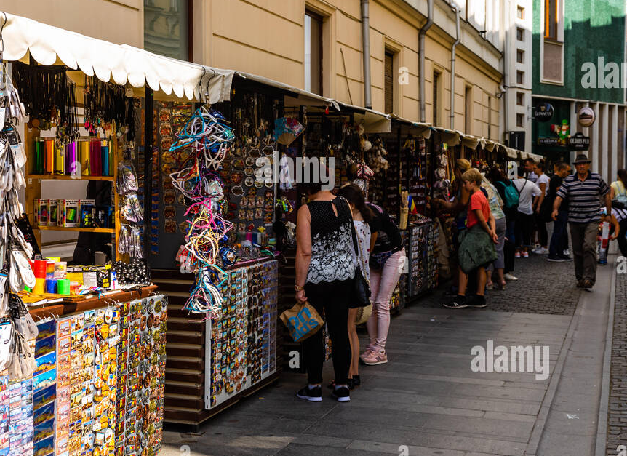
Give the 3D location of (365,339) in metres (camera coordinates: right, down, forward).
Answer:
(0.57, 1.23, 9.60)

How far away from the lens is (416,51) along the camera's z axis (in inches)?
735

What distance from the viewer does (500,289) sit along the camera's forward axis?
13.3 metres

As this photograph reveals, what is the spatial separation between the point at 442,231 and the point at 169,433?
25.8ft

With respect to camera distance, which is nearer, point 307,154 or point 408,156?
point 307,154

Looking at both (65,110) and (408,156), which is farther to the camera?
(408,156)

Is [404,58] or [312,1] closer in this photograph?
[312,1]

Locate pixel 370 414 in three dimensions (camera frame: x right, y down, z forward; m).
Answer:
(0.43, 1.41, 6.59)

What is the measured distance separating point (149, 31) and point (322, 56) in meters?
5.03

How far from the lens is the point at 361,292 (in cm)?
693

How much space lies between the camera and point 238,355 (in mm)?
6682

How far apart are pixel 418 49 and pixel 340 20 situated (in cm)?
572

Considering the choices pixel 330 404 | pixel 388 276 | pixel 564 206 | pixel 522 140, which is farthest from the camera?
pixel 522 140

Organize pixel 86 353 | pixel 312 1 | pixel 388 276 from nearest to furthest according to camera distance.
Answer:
1. pixel 86 353
2. pixel 388 276
3. pixel 312 1

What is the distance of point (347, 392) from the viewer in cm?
696

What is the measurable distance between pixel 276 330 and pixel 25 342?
11.8 ft

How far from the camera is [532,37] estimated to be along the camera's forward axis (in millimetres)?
32843

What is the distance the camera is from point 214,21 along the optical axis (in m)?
9.31

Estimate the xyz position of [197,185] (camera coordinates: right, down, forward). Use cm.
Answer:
(-82, -30, 610)

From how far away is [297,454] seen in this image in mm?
5638

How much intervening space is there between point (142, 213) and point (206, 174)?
0.52 meters

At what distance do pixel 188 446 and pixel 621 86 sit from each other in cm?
3624

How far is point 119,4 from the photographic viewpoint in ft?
24.8
